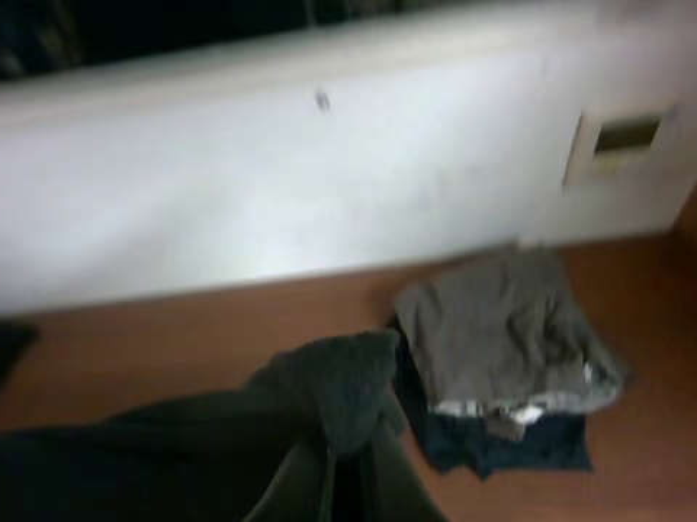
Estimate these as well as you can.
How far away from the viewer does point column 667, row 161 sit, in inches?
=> 27.3
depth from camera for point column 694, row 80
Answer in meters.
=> 0.604
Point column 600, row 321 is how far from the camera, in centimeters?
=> 71.3
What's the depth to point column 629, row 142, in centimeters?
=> 65.9
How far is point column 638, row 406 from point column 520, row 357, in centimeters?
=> 18.5
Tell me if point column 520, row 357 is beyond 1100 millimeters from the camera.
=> no
